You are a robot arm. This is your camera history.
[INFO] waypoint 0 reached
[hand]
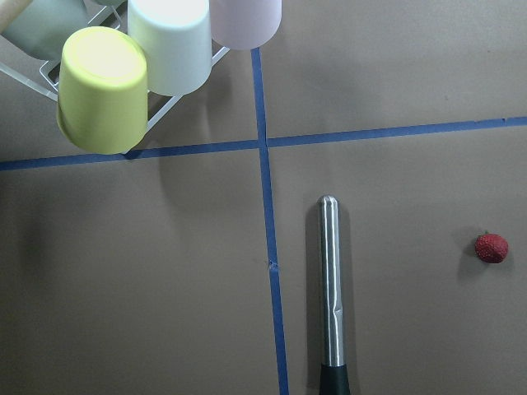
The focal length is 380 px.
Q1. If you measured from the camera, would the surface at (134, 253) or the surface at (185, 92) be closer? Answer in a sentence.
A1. It's the surface at (185, 92).

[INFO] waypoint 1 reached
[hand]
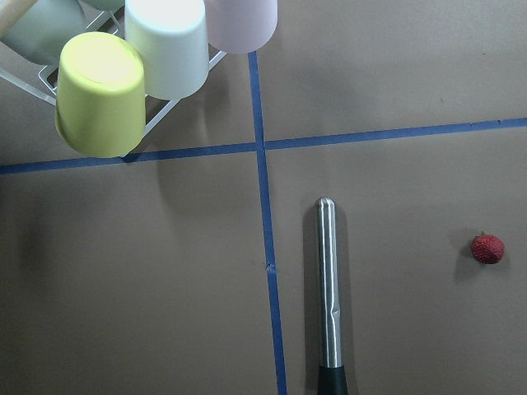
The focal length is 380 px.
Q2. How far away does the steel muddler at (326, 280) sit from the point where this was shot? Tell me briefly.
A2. Around 0.394m.

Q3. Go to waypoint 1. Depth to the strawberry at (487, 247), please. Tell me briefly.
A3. Roughly 0.384m from the viewpoint.

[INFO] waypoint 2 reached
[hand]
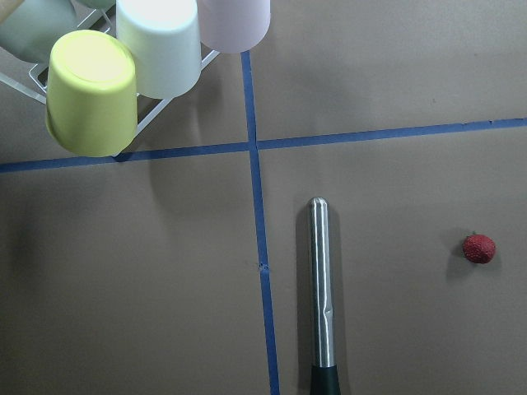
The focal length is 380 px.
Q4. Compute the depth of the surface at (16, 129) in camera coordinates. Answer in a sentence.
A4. Its depth is about 0.423m.

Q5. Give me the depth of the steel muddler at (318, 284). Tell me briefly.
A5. 0.394m or so.

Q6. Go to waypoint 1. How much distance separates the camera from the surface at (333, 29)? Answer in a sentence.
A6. Its depth is about 0.430m.

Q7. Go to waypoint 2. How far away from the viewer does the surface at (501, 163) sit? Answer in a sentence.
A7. I'd say 0.420m.

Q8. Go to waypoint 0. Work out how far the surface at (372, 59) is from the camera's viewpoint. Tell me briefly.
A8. 0.423m from the camera.

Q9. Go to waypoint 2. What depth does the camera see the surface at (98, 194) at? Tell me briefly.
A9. Around 0.419m.

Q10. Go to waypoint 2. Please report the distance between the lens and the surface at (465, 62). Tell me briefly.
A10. Approximately 0.428m.

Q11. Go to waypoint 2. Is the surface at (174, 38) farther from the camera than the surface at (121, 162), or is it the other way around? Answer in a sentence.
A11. The more distant is the surface at (121, 162).

